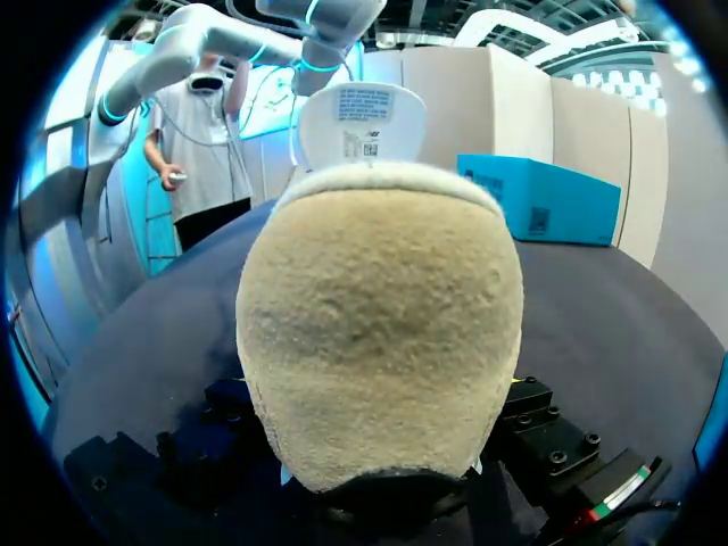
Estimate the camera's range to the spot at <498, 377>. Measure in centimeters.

5.2 cm

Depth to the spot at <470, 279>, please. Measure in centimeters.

4.6 cm

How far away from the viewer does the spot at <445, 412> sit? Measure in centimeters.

4.8 cm

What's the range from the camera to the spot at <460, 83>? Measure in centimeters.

121.6 cm

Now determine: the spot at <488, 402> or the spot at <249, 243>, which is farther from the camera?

the spot at <249, 243>

